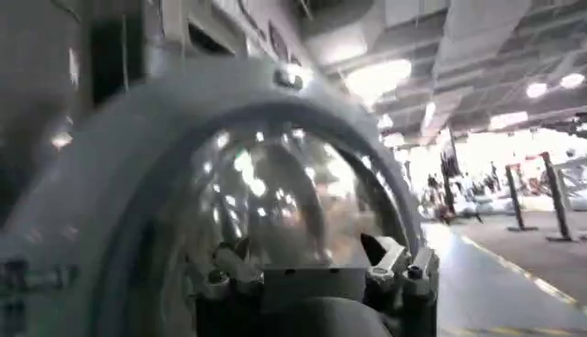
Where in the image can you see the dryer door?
(138, 156)

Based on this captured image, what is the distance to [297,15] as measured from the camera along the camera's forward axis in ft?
18.073

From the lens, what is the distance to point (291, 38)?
15.493 ft

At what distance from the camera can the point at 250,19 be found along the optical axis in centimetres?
322.4
